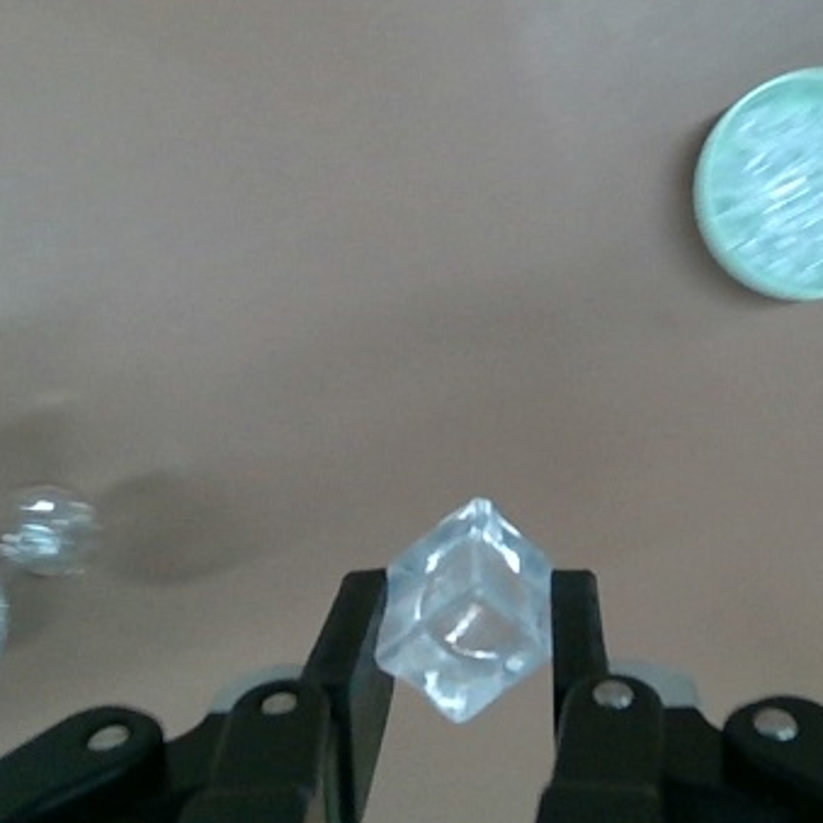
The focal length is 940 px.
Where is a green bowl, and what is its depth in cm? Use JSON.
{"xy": [812, 185], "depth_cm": 57.5}
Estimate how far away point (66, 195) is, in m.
0.623
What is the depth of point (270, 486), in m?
0.649
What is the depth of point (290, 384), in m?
0.638
